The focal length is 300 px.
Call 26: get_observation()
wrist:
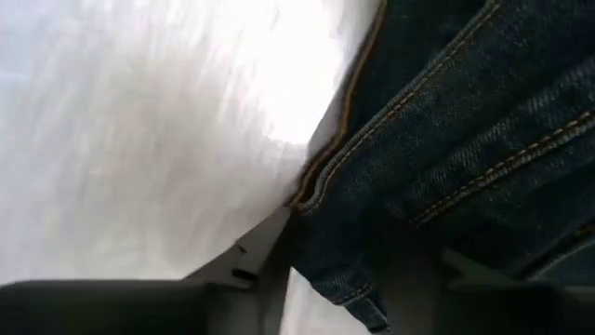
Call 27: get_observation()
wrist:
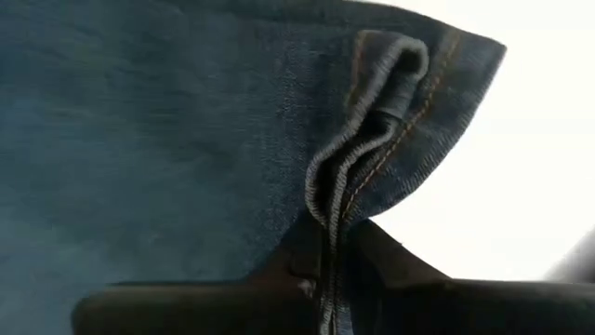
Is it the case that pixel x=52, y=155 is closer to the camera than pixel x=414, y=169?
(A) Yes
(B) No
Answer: B
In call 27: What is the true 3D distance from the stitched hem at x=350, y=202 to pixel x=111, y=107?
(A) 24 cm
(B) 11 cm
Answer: B
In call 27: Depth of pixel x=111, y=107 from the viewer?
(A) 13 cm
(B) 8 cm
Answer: A
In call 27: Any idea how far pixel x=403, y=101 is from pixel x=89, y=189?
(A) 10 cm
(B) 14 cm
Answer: B
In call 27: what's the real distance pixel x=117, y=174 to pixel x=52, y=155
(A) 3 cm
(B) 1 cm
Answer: A
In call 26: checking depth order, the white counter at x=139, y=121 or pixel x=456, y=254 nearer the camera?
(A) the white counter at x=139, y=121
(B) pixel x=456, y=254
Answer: B
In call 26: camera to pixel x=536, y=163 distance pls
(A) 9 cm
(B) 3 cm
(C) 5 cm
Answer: A
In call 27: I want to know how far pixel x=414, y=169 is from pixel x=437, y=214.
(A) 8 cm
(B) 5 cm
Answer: B
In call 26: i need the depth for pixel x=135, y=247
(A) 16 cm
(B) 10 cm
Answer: B
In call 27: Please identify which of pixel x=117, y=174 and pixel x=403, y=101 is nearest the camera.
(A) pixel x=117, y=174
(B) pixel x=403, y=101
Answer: B
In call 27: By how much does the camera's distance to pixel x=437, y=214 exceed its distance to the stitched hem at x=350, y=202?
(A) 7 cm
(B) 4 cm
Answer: B
